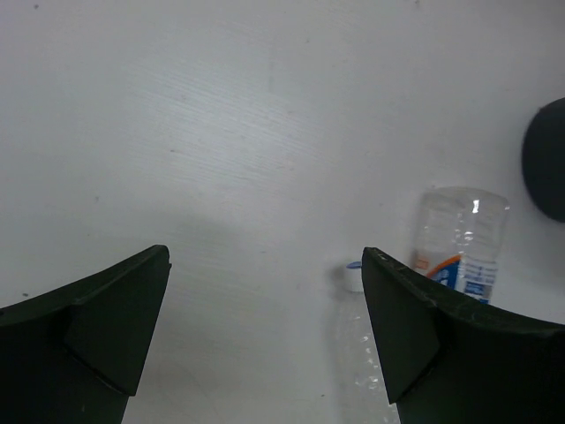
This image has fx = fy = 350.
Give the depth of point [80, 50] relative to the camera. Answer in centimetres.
28.4 cm.

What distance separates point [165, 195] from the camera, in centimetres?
30.4 cm.

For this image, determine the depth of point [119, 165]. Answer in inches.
11.5 in.

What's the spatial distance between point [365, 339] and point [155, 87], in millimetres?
317 mm.

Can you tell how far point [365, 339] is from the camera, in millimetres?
359 mm.

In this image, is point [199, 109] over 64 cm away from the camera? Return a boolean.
False

